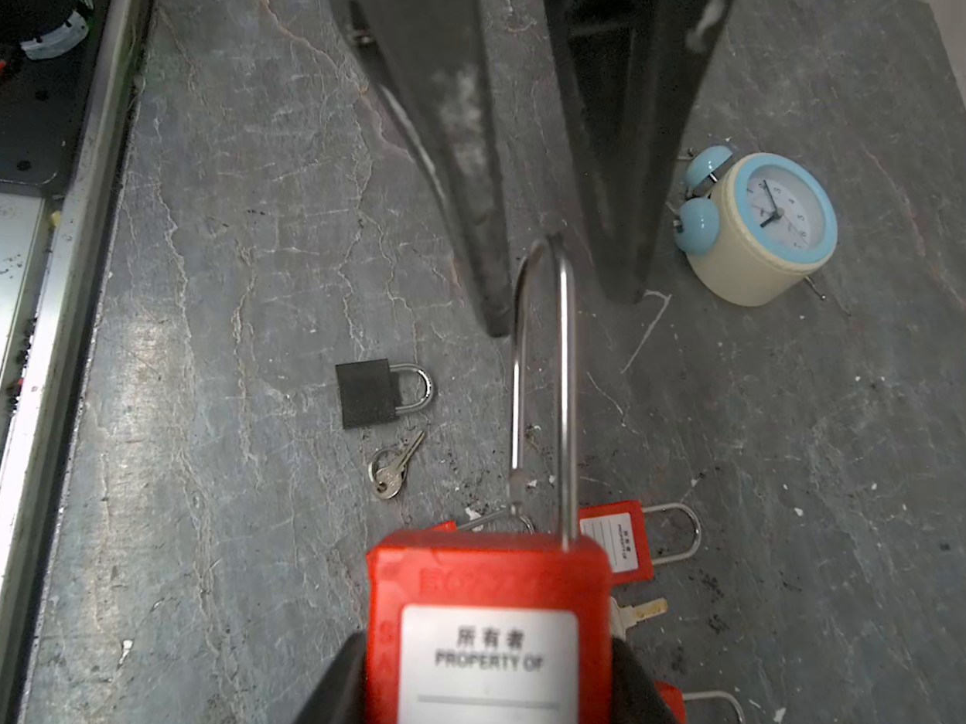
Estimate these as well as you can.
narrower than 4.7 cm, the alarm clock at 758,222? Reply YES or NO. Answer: NO
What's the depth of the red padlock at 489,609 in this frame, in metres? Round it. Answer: The depth is 0.08 m.
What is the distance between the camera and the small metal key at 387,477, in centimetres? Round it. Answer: Somewhere near 27 cm.
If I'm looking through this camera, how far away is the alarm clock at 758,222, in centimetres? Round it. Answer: Depth: 34 cm.
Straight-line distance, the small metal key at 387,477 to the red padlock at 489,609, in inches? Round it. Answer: I'd say 8 in.
